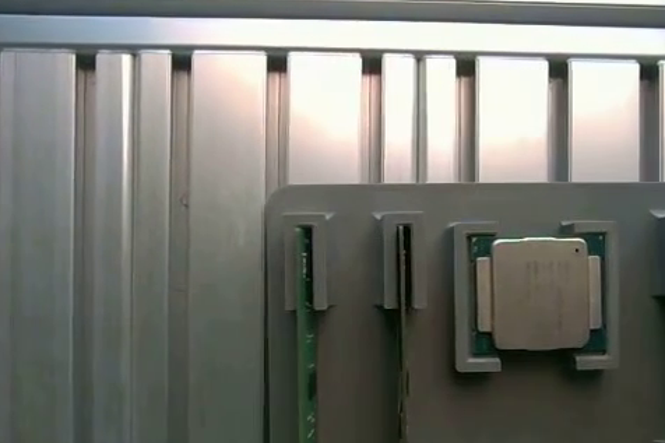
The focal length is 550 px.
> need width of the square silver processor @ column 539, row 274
Close to 3.8 cm.
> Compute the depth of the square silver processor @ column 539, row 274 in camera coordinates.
Estimated at 21.1 cm.
